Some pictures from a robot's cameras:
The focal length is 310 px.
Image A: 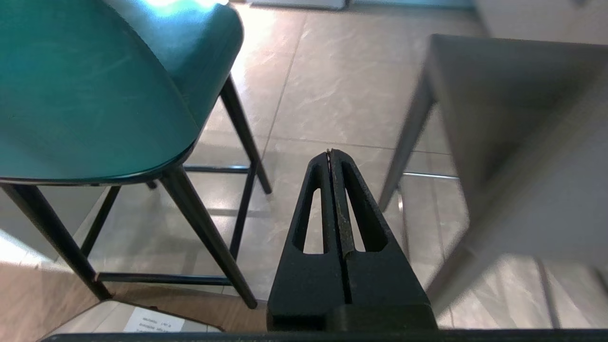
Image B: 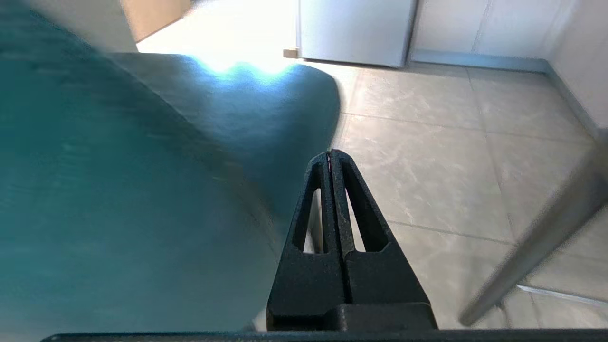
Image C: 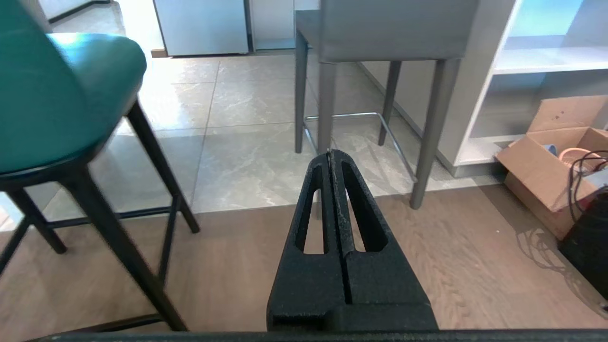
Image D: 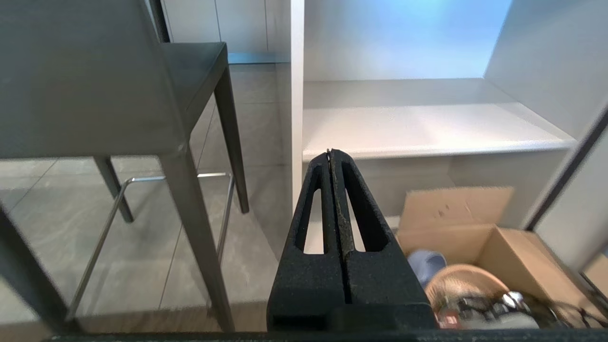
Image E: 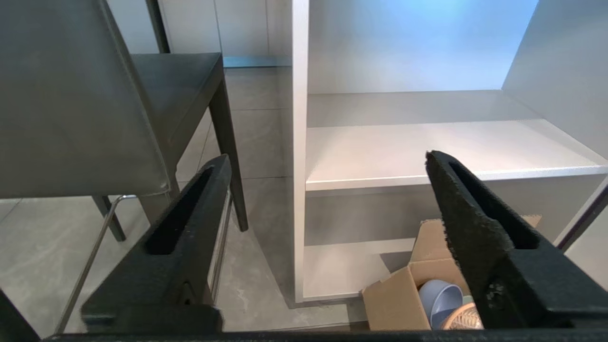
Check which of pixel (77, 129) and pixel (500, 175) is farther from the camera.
Pixel (500, 175)
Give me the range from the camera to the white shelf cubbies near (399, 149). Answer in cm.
Roughly 57cm
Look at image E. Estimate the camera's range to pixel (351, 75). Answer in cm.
Roughly 74cm
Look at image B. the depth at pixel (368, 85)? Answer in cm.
Roughly 169cm
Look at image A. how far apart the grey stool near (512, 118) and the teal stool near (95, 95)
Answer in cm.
Roughly 48cm
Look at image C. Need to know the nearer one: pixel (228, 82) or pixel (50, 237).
Pixel (50, 237)
